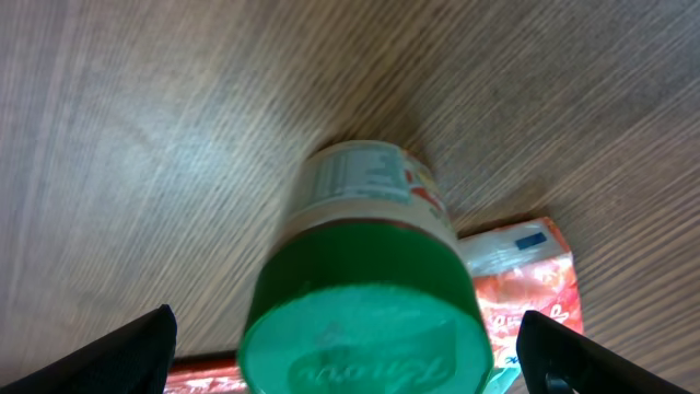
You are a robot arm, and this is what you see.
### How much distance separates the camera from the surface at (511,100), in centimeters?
13.6

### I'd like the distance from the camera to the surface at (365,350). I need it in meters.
0.085

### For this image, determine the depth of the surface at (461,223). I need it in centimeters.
16.7

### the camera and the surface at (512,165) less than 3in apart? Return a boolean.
False

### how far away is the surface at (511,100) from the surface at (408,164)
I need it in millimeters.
49

